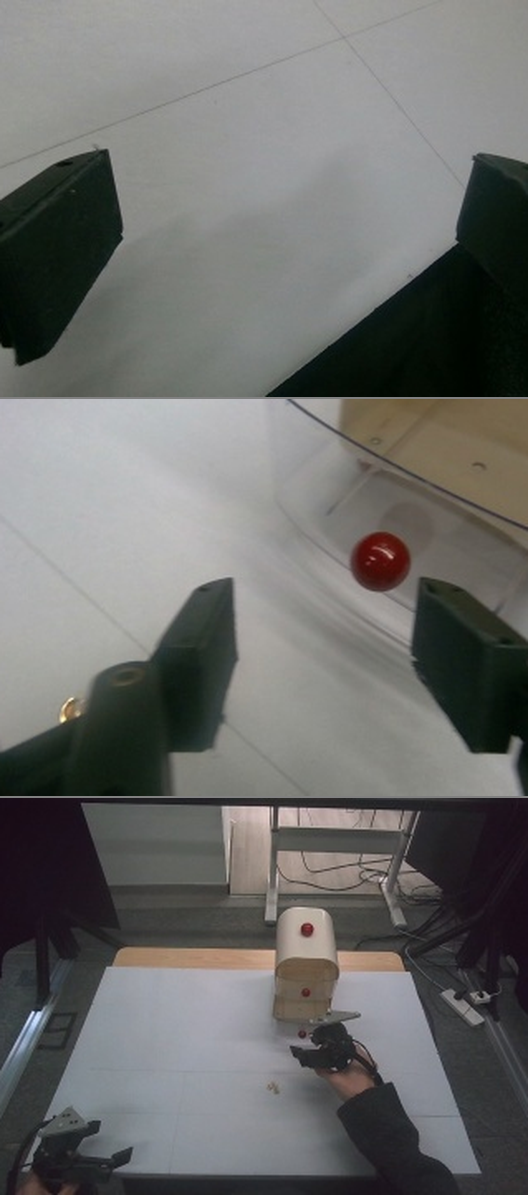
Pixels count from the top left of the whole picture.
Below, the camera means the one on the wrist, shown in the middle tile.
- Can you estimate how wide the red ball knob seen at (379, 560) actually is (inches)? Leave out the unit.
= 0.6
